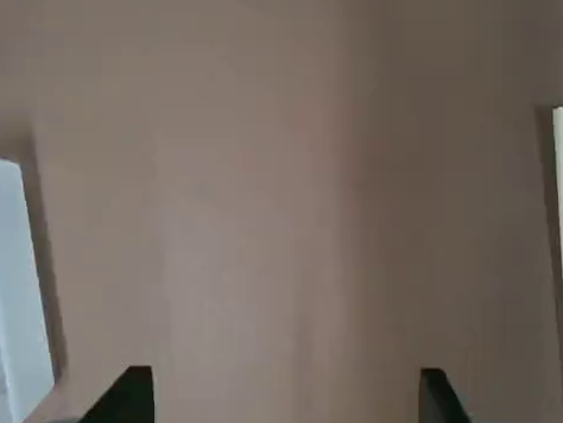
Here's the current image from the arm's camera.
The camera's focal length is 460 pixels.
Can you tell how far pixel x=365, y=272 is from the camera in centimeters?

60.3 centimetres.

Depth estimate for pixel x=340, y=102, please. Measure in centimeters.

58.8 centimetres.

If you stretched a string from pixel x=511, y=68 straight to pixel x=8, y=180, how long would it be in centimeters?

63.9 centimetres.

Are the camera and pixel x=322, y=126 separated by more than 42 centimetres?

Yes.

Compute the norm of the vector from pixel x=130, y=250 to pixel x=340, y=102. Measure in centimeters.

33.1 centimetres.

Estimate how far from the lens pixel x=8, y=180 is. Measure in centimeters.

57.4 centimetres.

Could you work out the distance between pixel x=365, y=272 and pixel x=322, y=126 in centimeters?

19.8 centimetres.

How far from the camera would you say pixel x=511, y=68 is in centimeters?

57.7 centimetres.

